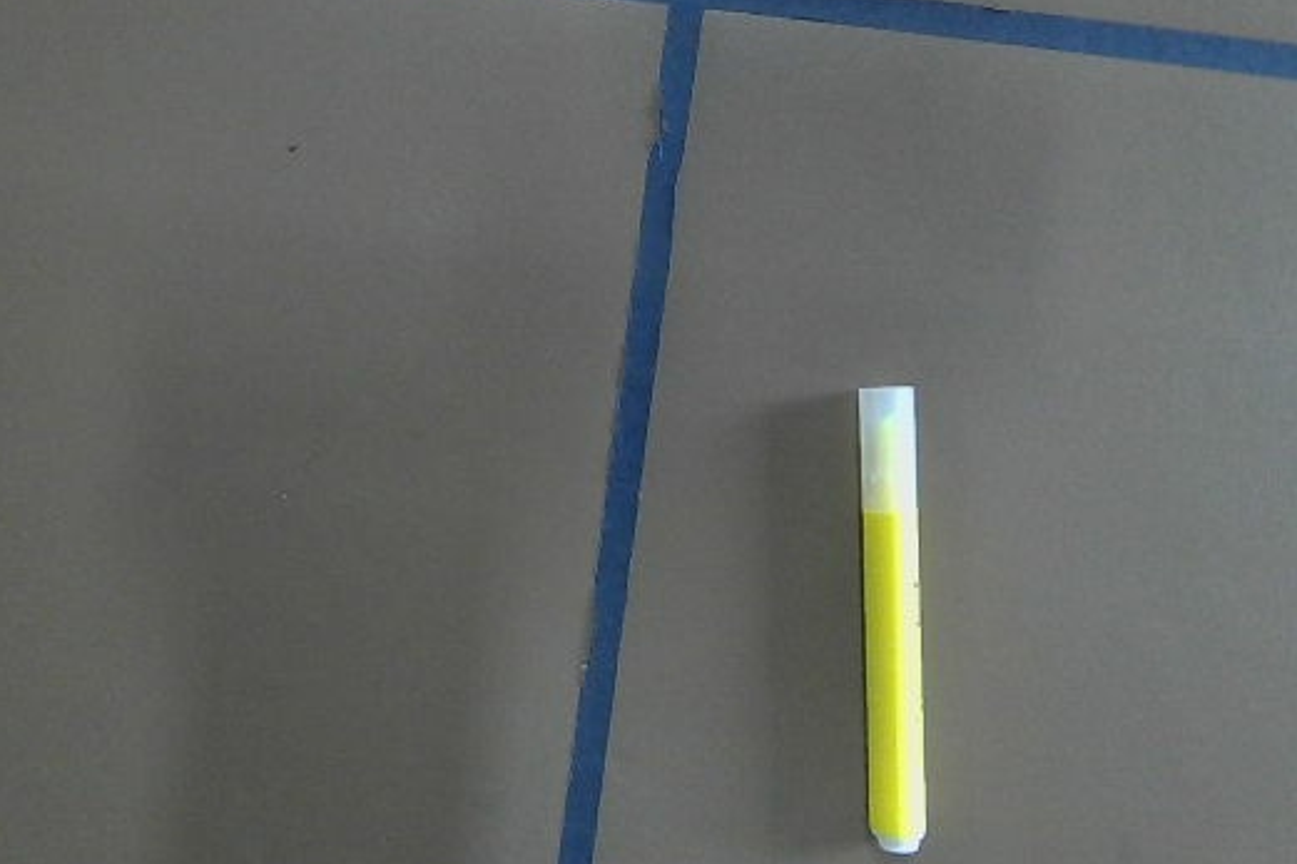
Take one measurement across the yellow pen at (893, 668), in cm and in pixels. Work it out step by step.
Actual size ≈ 13.3 cm
Edge pixels: (886, 389), (898, 852)
Size in the image = √((898 − 886)² + (852 − 389)²) = 463 px
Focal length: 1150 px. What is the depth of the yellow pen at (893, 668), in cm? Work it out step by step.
Distance from the camera = focal length × actual size ÷ size in the image = 1150 × 13.3 ÷ 463 = 33.0 cm
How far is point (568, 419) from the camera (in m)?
0.341
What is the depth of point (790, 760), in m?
0.341
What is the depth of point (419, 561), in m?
0.342
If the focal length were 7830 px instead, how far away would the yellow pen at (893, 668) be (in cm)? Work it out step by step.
Distance from the camera = focal length × actual size ÷ size in the image = 7830 × 13.3 ÷ 463 = 224.9 cm
